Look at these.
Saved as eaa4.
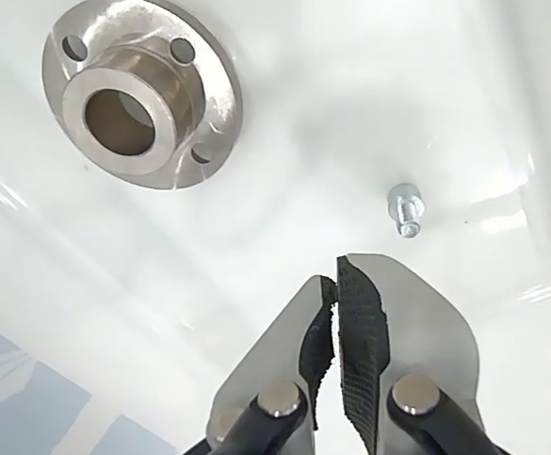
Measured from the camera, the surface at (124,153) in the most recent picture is 150mm away.
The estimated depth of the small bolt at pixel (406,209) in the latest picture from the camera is 157mm.
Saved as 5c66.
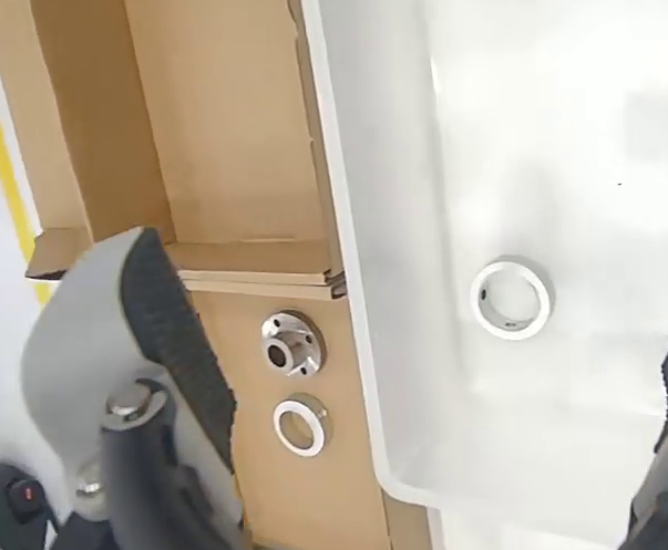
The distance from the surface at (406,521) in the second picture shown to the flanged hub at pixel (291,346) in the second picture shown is 149mm.
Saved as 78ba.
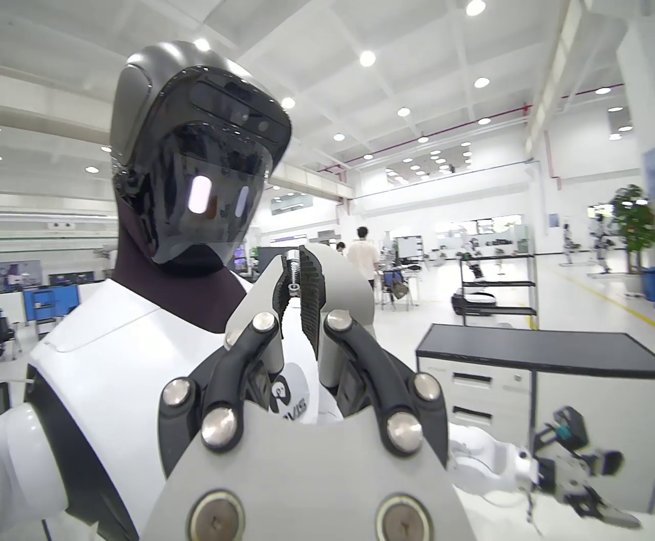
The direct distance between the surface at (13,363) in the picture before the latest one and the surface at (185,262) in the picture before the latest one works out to 2326mm.
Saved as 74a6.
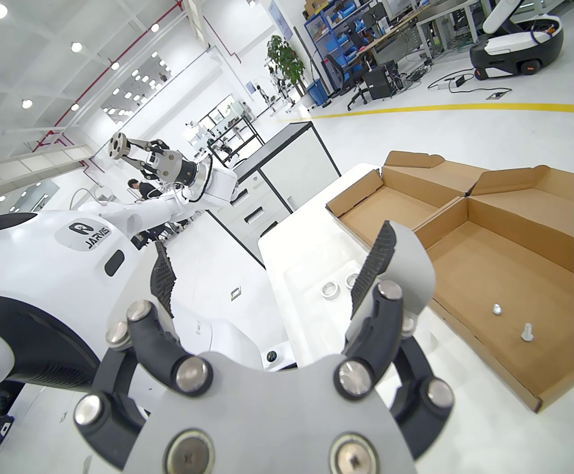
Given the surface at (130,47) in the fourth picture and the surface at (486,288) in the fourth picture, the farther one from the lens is the surface at (130,47) in the fourth picture.
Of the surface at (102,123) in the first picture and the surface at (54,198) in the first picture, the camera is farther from the surface at (54,198) in the first picture.
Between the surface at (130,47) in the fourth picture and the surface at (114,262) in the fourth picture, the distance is 6641mm.
